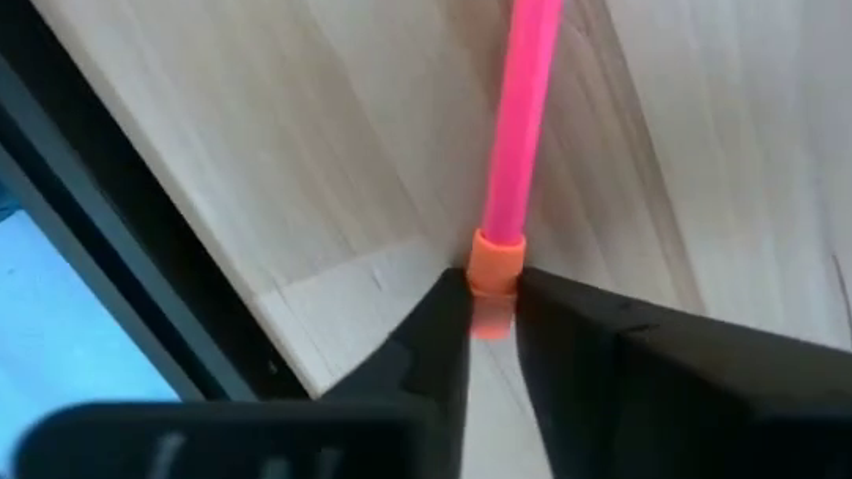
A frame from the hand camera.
Input: How far is it from the fingertips to the black frame rail located at (85, 238), in inches? Return JSON.
Output: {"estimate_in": 3.3}
Input: How far away does the pink pencil located at (525, 96) sit from the point where this was shot, in inches? Return JSON.
Output: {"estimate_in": 3.0}
Input: In the gripper frame, how far must I translate up or down so I'm aligned with the pink pencil located at (525, 96), in inches? Return JSON. Use signs: + is down.
Output: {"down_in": -1.7}
